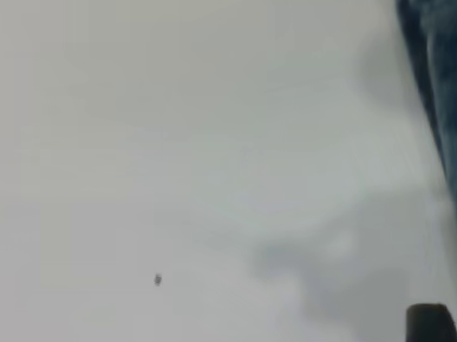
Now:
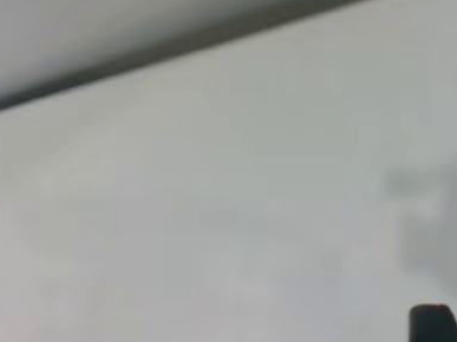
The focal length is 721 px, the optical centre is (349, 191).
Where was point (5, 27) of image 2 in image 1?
out of view
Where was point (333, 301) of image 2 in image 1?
[104, 169]
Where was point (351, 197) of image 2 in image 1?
[122, 31]
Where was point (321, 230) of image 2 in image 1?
[84, 77]
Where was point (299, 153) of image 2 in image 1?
out of view
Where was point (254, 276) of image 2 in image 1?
out of view
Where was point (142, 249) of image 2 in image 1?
out of view
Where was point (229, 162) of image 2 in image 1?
out of view
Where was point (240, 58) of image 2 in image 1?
out of view
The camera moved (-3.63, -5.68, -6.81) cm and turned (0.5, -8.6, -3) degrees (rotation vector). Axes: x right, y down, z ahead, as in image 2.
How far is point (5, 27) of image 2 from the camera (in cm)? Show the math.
Same point in image 1: out of view, so can't triangulate
Depth by eye ≈ 38.1 cm
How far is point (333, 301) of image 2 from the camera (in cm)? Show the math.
Same point in image 1: (104, 169)
Lens distortion: small
Without the rotation = (104, 169) rotated by (-0.5, 8.6, 3) degrees = (221, 166)
Parallax in y = 166 − 301 = -135 px
Pixels from centre = 166 − 191 = -25 px
Depth = (focal length × move down − pixels from centre × move ahead) / parallax = (721 × (-5.68) − (-25) × (-6.81)) / (-135) = (-4095.28 − 170.25) / (-135) = -4265.53 / (-135) = 31.6 cm
